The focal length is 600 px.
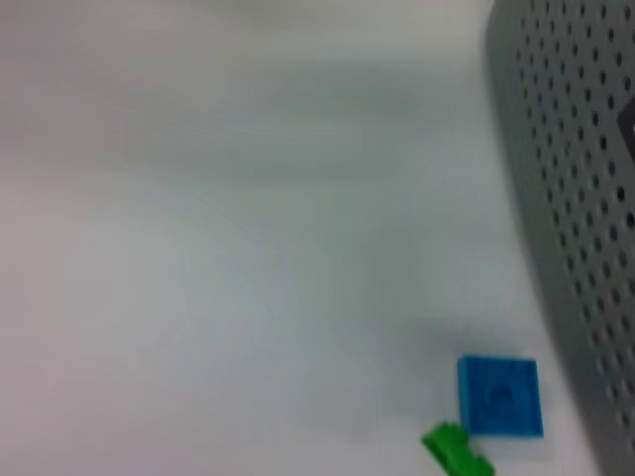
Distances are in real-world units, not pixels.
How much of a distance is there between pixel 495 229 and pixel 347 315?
0.088m

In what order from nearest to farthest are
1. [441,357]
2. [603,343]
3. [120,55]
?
[603,343] → [441,357] → [120,55]

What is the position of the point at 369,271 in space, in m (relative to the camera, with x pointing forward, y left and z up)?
(0.280, -0.021, -0.014)

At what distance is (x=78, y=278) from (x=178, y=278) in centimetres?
4.2

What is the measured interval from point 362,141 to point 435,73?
0.205 feet

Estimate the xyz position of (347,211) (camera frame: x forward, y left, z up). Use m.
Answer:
(0.292, -0.012, 0.014)

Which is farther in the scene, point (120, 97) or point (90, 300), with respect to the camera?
point (120, 97)

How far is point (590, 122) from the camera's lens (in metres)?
0.226

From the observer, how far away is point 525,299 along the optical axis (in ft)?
0.930

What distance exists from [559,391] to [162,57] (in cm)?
25.3

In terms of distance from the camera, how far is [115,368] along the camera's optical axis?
24.9cm

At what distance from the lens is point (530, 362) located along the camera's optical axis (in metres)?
0.261

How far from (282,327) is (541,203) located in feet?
0.411

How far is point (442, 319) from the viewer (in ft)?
0.902

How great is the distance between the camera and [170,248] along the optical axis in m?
0.273

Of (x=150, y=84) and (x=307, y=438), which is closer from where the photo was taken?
(x=307, y=438)

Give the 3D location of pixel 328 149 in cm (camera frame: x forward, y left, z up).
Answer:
(30.5, -0.3, 4.7)

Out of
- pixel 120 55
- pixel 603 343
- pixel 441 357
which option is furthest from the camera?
pixel 120 55

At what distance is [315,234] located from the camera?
0.285 m

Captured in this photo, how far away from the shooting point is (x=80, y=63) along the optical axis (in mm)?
308

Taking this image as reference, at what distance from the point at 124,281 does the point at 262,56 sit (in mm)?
142

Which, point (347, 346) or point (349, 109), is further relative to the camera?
point (349, 109)

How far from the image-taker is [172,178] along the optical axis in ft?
0.944
